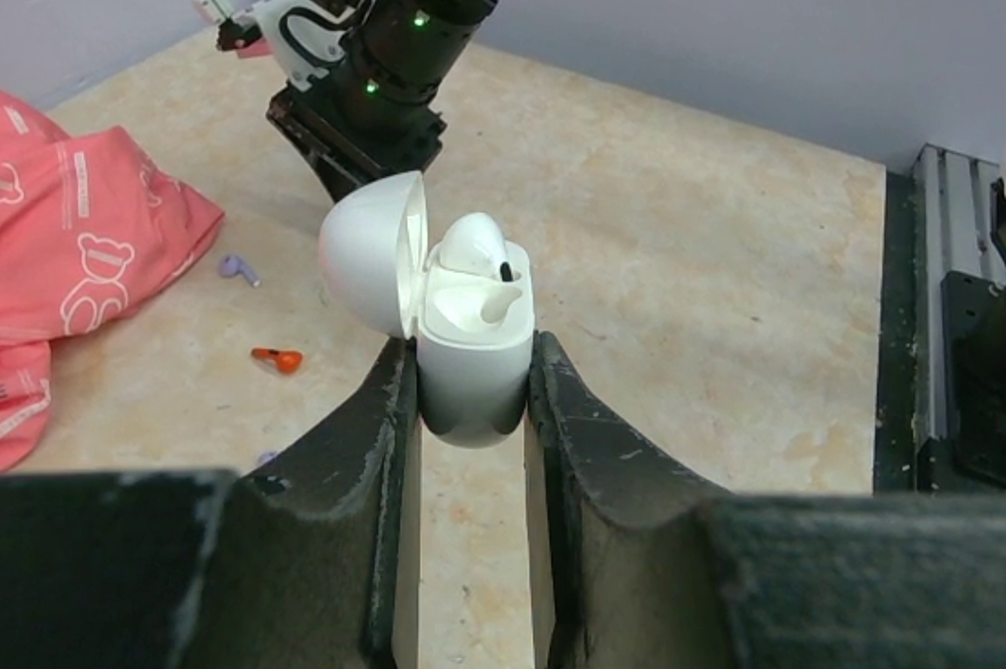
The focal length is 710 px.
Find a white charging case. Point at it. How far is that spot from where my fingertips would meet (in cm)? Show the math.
Where the fingertips would meet: pixel (479, 350), depth ≈ 14.9 cm
White charging case: pixel (472, 322), depth ≈ 12.1 cm
Ahead = object depth − fingertip depth = 12.1 − 14.9 = -2.8 cm
Right of the fingertips ≈ -0.1 cm
Down from the fingertips ≈ -0.8 cm
Straight-line distance = √(ahead² + right² + down²) = √((-2.8)² + (-0.1)² + (-0.8)²) = 2.9 cm
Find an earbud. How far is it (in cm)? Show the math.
Position in the image: (472, 249)
Edge pixels: (444, 237), (506, 249)
Apparent span = √((506 − 444)² + (249 − 237)²) = 63 px
Physical span ≈ 1.2 cm
Depth = focal length × physical span ÷ apparent span = 710 × 1.2 ÷ 63 = 13.5 cm
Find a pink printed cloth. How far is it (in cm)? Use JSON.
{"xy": [31, 235], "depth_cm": 41.6}
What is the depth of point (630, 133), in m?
0.681
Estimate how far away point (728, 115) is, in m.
0.773
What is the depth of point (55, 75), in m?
0.637
